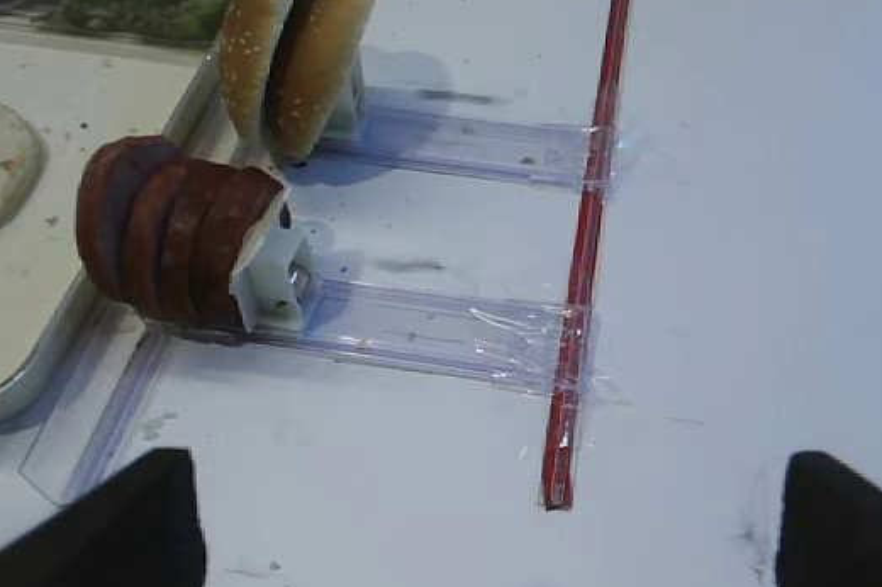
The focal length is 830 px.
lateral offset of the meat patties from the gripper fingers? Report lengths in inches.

left by 4.3 inches

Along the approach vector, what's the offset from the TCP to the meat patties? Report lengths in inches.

7.1 inches

